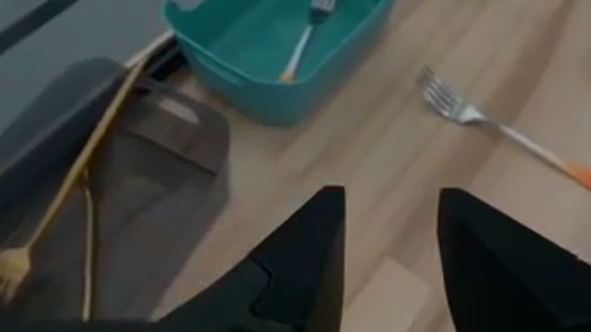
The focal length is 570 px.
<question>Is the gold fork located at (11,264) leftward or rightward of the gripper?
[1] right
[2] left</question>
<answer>2</answer>
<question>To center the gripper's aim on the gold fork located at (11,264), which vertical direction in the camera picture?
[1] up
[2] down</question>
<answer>2</answer>
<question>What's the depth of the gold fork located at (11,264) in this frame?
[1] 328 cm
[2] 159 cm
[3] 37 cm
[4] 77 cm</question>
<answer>3</answer>
